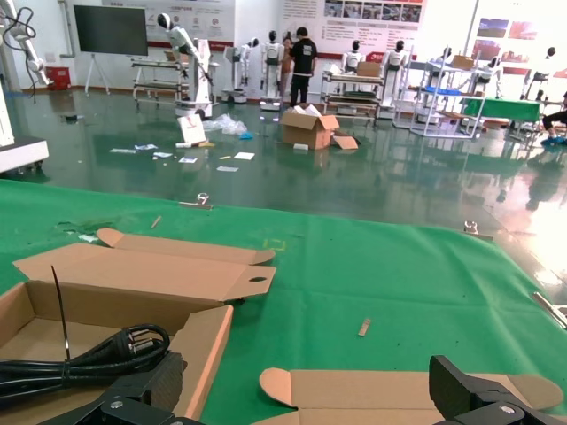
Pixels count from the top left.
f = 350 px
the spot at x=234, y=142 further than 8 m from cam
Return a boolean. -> false
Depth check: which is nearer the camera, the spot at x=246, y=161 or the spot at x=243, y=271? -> spot at x=243, y=271
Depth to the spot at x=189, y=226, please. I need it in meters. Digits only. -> 0.67
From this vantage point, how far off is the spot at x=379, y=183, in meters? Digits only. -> 3.26
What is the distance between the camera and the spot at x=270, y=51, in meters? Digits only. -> 5.37
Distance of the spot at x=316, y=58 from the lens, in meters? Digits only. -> 5.43
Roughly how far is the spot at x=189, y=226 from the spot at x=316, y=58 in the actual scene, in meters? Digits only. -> 5.40
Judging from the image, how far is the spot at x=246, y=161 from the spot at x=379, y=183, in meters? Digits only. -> 1.34
